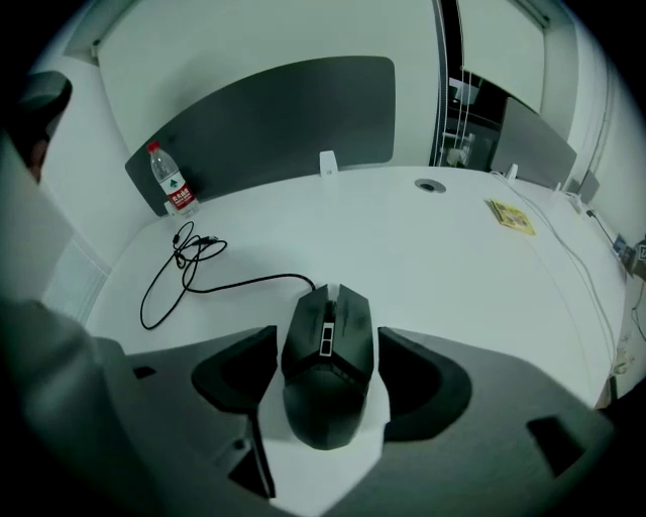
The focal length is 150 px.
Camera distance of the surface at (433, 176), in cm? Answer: Close to 28.8 cm.
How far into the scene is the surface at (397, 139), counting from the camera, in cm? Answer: Close to 41.5 cm.
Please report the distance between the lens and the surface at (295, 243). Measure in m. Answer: 0.197 m or so.
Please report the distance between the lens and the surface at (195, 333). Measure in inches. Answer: 5.0 in, roughly.
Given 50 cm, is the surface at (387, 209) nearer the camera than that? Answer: Yes
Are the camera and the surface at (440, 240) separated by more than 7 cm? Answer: Yes
